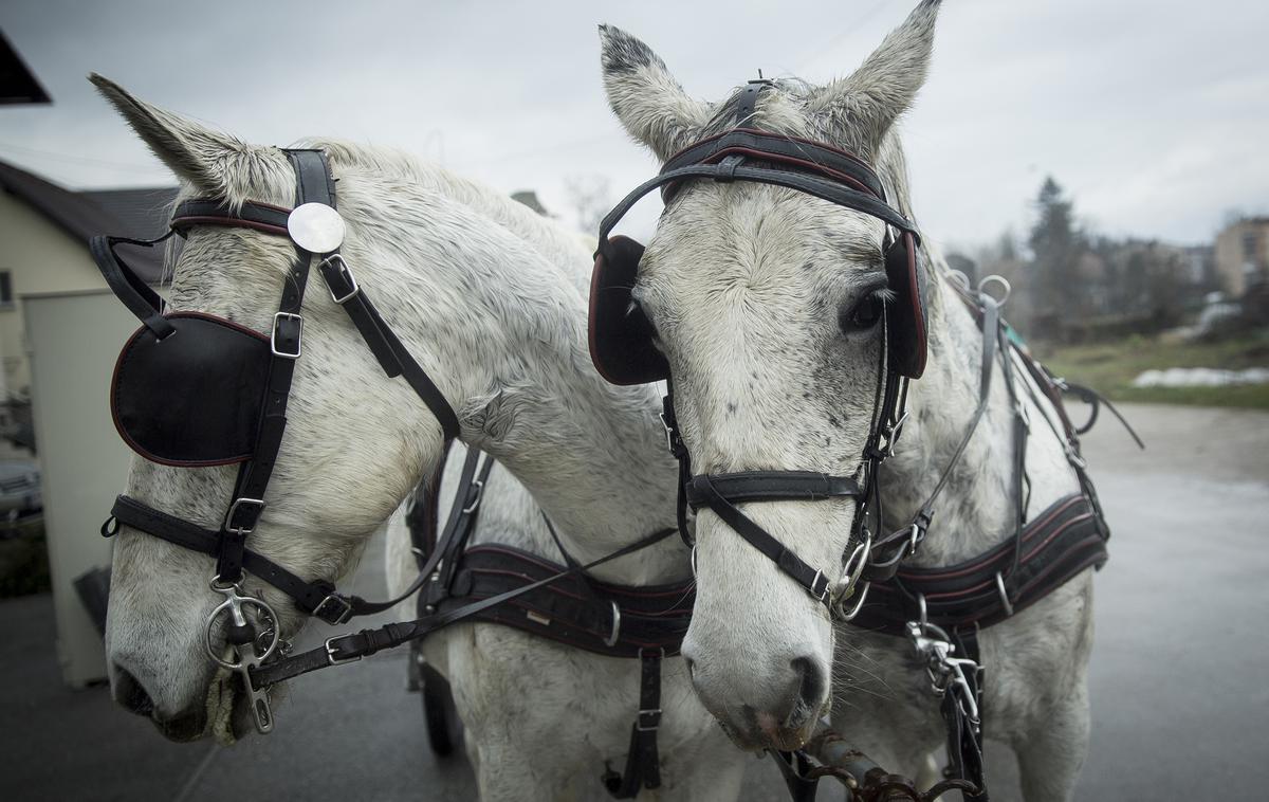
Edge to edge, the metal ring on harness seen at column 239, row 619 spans 3 in.
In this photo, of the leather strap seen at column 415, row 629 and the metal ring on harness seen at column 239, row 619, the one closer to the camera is the metal ring on harness.
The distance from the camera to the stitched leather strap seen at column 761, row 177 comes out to 28 in.
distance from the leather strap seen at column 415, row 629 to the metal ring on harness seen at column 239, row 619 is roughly 9 in
